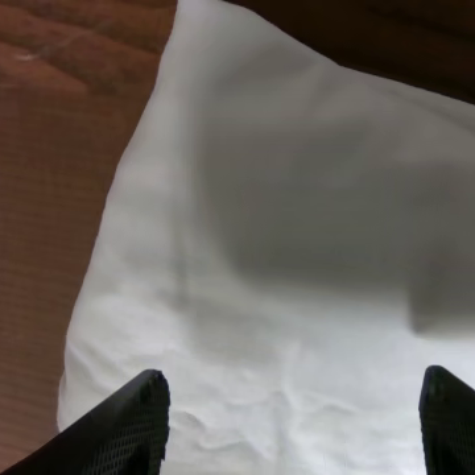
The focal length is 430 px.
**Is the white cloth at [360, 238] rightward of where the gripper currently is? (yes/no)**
Yes

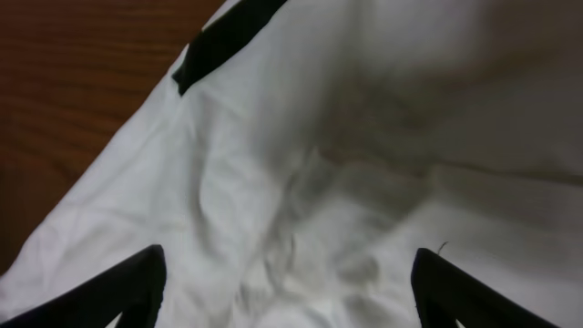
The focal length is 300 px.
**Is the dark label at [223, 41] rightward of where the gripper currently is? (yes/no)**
No

